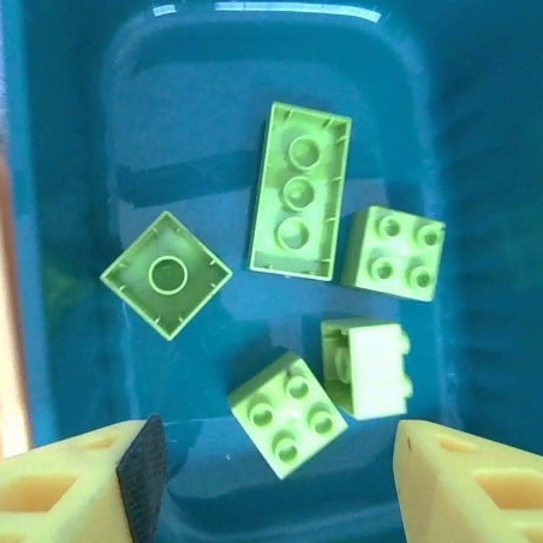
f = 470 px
Is it accurate to tell a viewer of this photo that the lime green rectangular plastic brick at (x=308, y=142) sits on the left side of the lime green square plastic brick at (x=166, y=275)? no
If you tore the picture into two strips with a vertical tear separating the lime green square plastic brick at (x=166, y=275) from the lime green rectangular plastic brick at (x=308, y=142), which strip would the lime green rectangular plastic brick at (x=308, y=142) be on, the left or right strip? right
